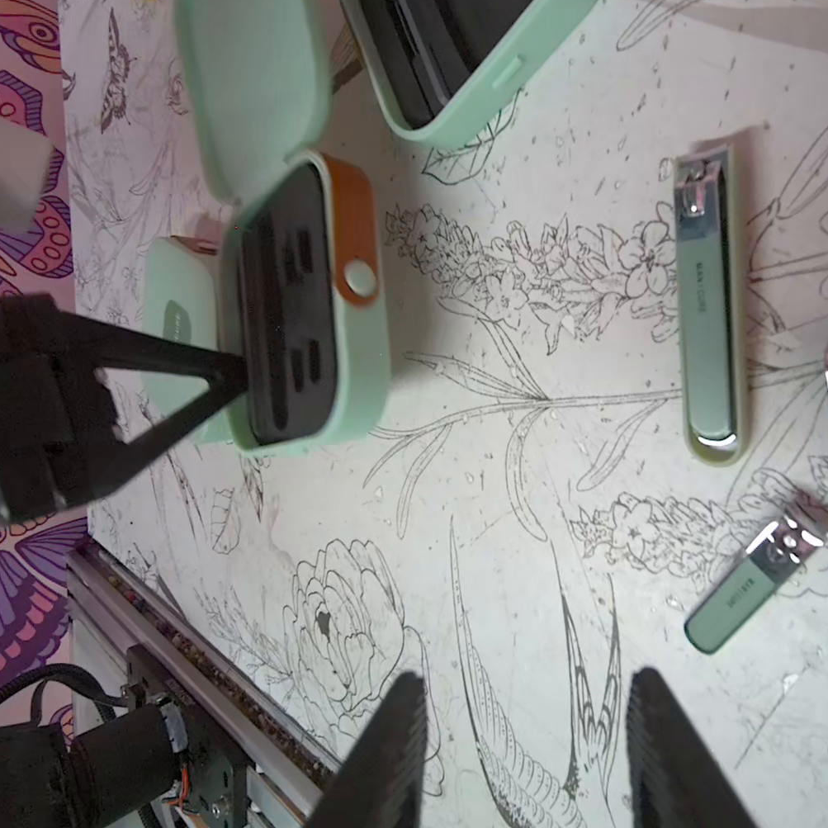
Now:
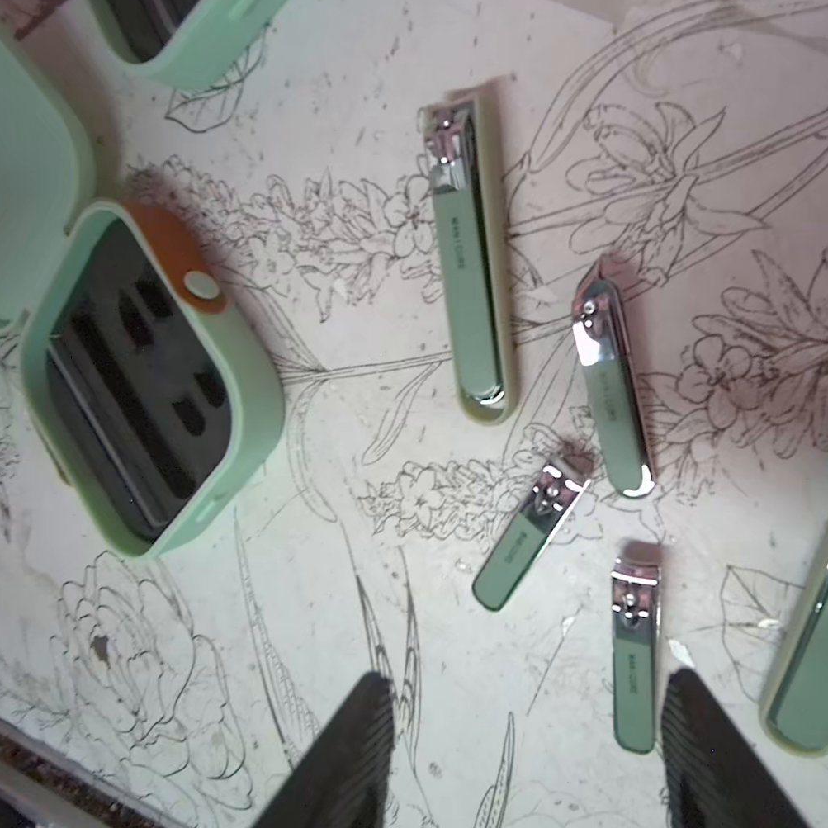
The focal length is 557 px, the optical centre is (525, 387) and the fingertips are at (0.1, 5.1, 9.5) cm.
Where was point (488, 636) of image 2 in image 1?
[697, 677]
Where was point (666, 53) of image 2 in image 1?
out of view
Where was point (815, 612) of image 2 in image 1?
out of view
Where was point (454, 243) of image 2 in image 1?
[697, 287]
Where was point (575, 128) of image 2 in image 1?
out of view
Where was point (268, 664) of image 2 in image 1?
[469, 665]
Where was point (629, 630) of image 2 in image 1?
out of view
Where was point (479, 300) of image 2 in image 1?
[717, 342]
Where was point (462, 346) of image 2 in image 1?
[695, 386]
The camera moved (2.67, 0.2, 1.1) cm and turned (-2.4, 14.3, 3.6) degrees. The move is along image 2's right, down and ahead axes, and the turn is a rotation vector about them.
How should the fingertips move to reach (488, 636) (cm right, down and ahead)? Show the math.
Match in image 1: (697, 677)
Lens distortion: small
Corrected for the turn = (697, 677) rotated by (2.4, -14.3, -3.6) degrees = (567, 629)
Disparity in x = 567 - 488 = 79 px
Pixels from centre = 567 - 525 = 42 px
Depth = (focal length × move right - pixels from centre × move ahead) / disparity = (557 × 2.67 - 42 × 1.1) / 79 = (1487.19 - 46.2) / 79 = 1440.99 / 79 = 18.2 cm
Right of the camera ≈ -1.2 cm
Down from the camera ≈ 7.6 cm
Offset = (right, down, depth) - fingertips = (-1.2, 7.6, 18.2) - (0.1, 5.1, 9.5) = (-1.3, 2.5, 8.7) cm
Between the fingers? no
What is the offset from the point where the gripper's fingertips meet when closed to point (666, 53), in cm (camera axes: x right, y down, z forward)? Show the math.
Match in image 1: out of view, so can't triangulate
Depth ≈ 14.0 cm
Right of the camera ≈ 3.5 cm
Down from the camera ≈ -7.8 cm
Offset = (right, down, depth) - fingertips = (3.5, -7.8, 14.0) - (0.1, 5.1, 9.5) = (3.4, -12.9, 4.5) cm
Between the fingers? no
